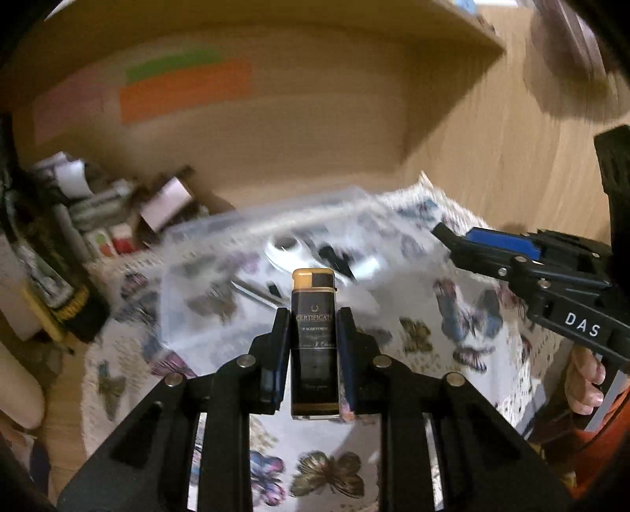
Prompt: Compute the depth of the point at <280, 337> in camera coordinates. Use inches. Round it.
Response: 4 inches

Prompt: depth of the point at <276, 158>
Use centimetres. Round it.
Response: 38 centimetres

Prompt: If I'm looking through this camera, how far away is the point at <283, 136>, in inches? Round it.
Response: 14 inches

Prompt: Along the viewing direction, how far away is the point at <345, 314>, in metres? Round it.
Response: 0.11 metres

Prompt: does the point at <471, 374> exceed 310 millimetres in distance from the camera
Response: Nope

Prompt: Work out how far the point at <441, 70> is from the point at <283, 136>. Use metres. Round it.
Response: 0.32 metres

